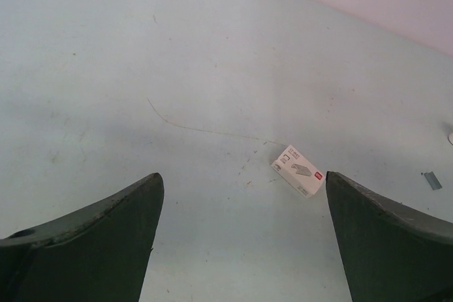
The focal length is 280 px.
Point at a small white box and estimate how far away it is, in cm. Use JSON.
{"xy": [295, 168], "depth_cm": 30.0}
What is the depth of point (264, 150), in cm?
32.2
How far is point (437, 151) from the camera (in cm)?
44.5
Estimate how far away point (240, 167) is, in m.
0.298
